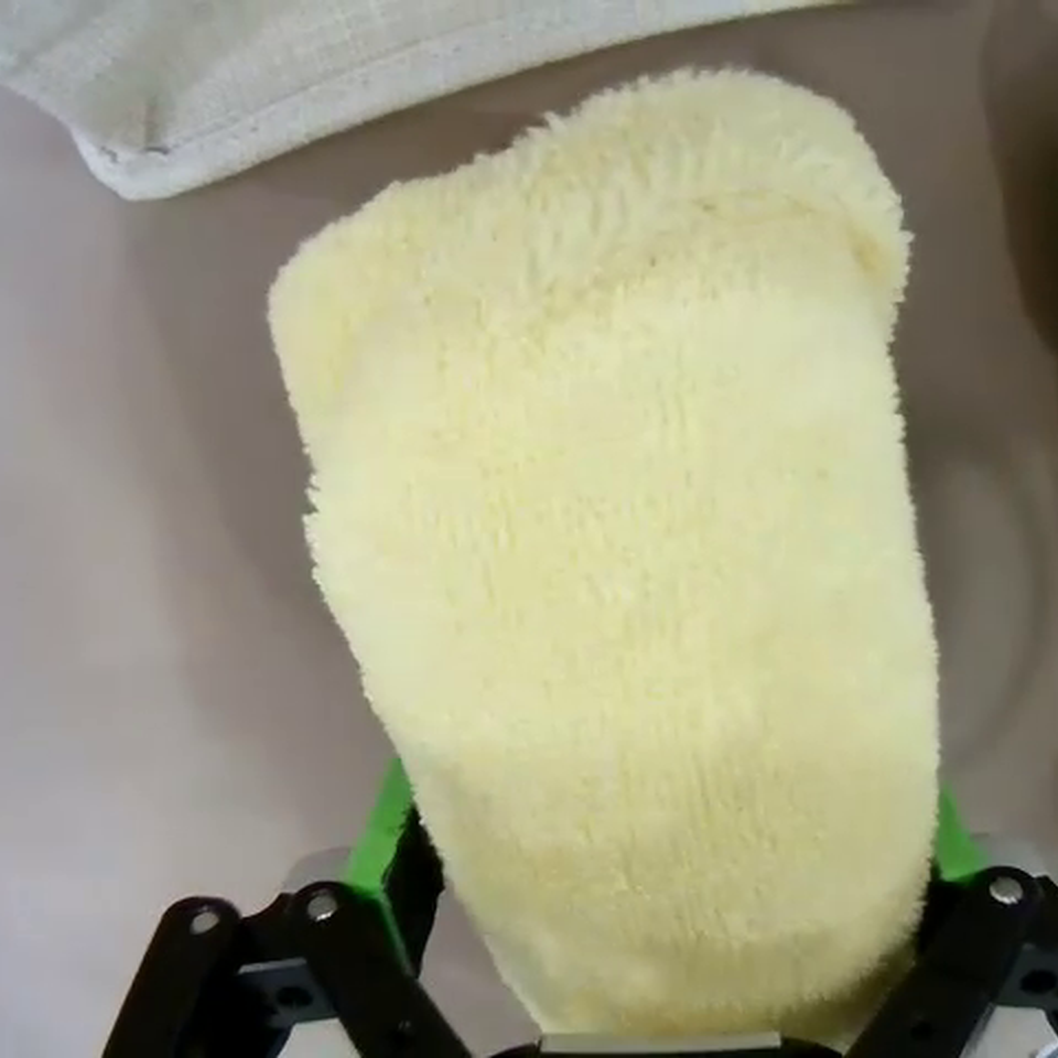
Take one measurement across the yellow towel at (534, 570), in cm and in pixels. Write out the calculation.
Real size ~ 6.8 cm
Edge pixels: (323, 586), (915, 544)
Apparent size = sqrt((915 - 323)**2 + (586 - 544)**2) = 593 px
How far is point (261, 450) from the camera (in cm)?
13.4
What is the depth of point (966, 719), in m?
0.169
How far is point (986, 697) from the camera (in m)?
0.168
